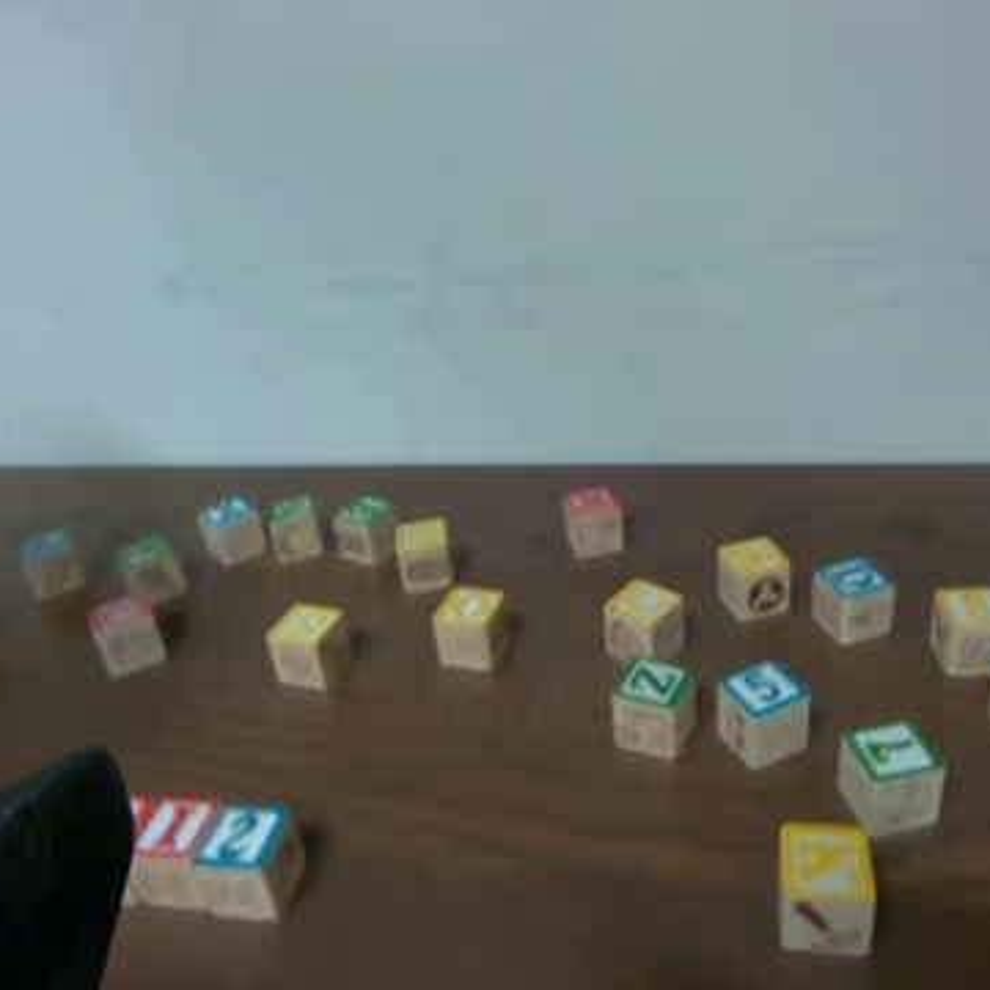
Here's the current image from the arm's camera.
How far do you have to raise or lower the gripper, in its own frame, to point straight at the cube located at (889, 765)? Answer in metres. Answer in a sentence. The TCP, moving up or down in the gripper frame to center on the cube located at (889, 765), needs to go 0.173m down.
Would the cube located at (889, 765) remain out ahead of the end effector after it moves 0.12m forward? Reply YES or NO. YES
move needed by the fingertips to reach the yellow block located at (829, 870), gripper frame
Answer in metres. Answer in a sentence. The hand-frame displacement from the fingertips to the yellow block located at (829, 870) is 0.093m to the right, 0.179m down and 0.157m forward.
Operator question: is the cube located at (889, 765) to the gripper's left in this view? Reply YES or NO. NO
